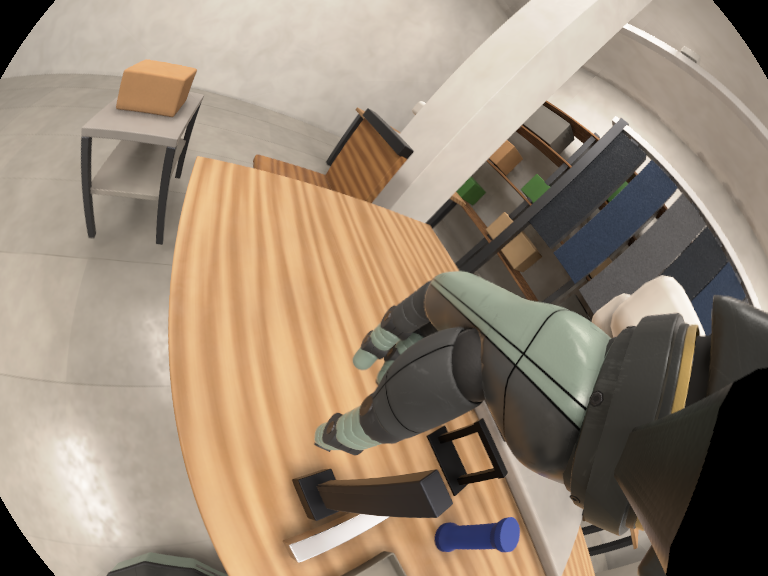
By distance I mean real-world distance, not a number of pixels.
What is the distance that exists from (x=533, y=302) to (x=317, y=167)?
288.6 cm

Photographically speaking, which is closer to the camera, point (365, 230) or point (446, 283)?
point (446, 283)

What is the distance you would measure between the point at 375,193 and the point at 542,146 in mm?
2651

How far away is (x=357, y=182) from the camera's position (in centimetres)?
113.9

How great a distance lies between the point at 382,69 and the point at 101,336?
425.6cm

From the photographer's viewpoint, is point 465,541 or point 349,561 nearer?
point 349,561

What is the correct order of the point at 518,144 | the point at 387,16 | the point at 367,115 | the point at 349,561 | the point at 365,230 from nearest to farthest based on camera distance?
the point at 349,561 → the point at 365,230 → the point at 367,115 → the point at 387,16 → the point at 518,144

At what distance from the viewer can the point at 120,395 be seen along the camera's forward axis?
0.554 metres

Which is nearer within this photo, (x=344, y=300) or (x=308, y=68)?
(x=344, y=300)

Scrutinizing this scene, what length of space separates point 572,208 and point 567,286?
0.787 m

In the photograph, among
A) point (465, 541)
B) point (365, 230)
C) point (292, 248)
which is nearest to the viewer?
point (465, 541)

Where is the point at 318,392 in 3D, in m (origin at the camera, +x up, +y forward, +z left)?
(-0.159, 0.372, 0.100)

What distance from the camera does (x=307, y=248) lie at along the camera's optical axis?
555mm

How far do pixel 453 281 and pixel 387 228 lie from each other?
755 mm

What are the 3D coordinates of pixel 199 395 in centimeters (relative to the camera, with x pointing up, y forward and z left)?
(-13.6, 25.7, 23.3)

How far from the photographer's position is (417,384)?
9.2cm

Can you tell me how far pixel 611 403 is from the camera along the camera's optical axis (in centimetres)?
3.8

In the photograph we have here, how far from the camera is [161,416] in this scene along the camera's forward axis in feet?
2.080

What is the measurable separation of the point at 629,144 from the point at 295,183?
2.699 metres

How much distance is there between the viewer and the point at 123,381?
0.590 meters

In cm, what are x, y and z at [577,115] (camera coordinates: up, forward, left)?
(239.7, 239.5, -268.9)

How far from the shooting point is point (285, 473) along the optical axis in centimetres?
26.3

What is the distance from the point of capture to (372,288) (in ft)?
2.008
